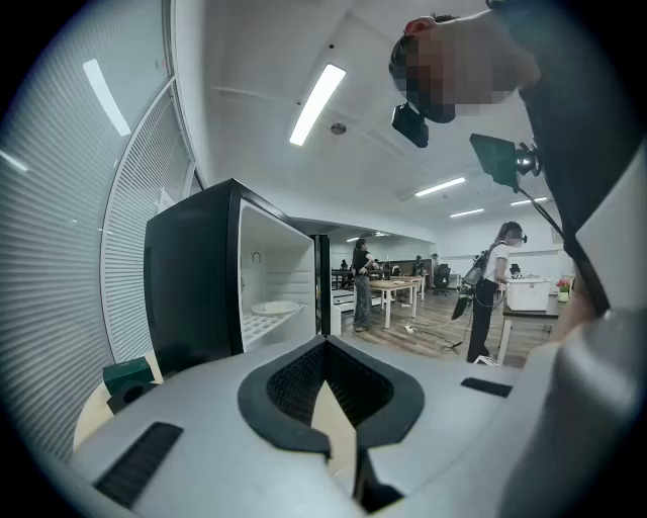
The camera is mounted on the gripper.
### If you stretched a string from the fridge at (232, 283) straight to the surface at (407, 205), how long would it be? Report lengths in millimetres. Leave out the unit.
5715

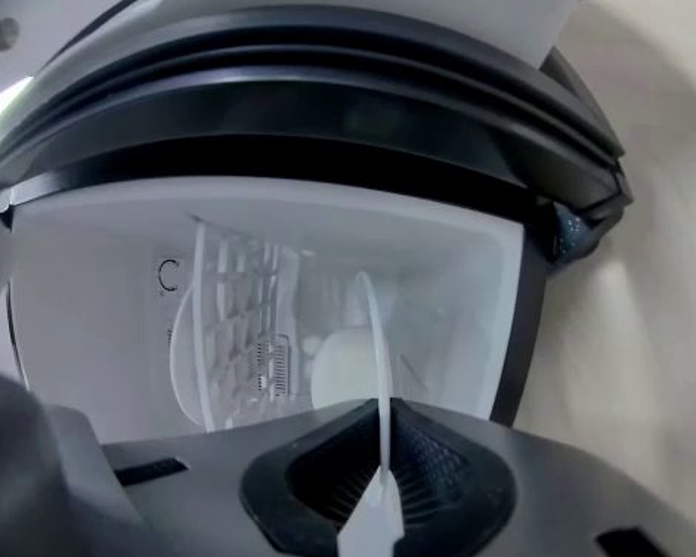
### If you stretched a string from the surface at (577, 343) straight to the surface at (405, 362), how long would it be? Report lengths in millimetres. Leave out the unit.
171

